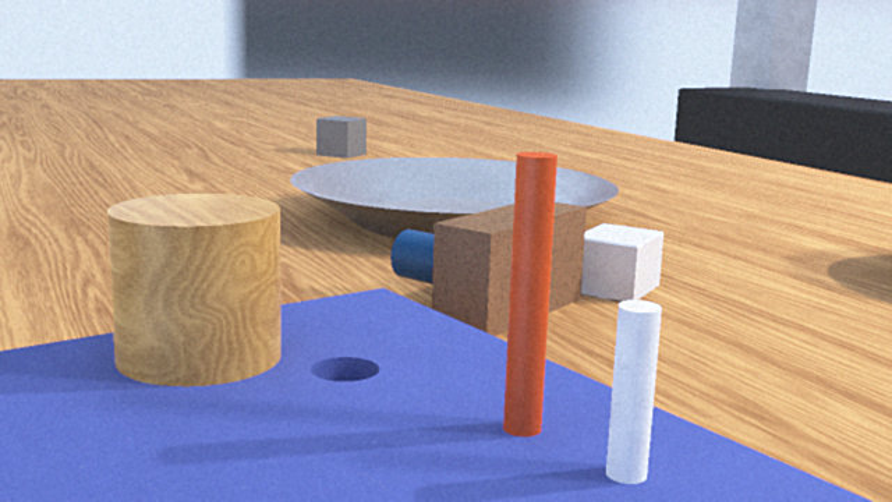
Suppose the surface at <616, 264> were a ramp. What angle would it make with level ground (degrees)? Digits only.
90
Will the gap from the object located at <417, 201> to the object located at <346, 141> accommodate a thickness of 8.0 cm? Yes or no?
Yes.
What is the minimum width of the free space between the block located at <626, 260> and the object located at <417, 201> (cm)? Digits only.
3.7
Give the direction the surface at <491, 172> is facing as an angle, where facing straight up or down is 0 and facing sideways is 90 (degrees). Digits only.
30
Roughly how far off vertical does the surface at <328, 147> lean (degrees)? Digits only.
0
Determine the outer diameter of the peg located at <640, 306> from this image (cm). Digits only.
0.9
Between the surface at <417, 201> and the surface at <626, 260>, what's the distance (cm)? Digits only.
20.5
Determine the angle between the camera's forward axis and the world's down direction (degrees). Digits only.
76
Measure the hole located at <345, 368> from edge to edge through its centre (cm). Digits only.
1.9
